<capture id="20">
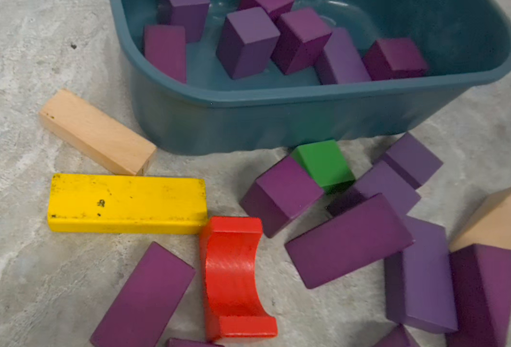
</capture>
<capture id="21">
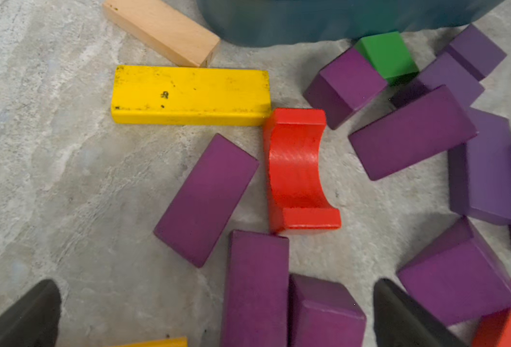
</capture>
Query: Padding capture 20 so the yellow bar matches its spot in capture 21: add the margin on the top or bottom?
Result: bottom
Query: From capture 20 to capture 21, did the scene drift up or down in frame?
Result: up
